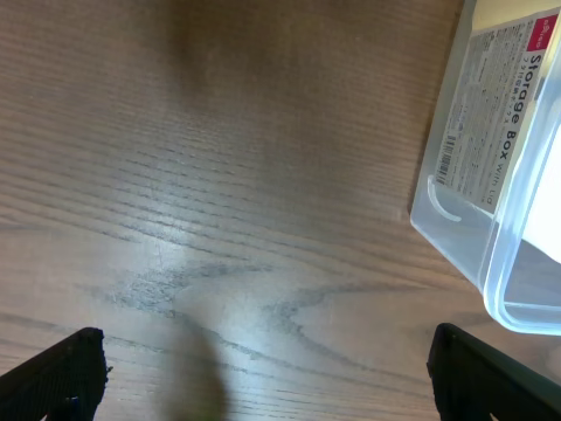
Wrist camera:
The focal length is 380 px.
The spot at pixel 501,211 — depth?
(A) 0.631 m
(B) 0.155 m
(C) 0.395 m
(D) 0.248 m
B

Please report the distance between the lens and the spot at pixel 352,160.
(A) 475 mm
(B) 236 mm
B

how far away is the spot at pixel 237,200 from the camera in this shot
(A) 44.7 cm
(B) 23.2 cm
B

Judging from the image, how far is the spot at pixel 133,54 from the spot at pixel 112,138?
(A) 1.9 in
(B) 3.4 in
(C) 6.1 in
A

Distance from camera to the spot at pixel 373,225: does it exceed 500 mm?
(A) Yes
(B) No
B

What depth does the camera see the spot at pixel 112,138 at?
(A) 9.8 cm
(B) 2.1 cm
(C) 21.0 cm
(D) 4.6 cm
C

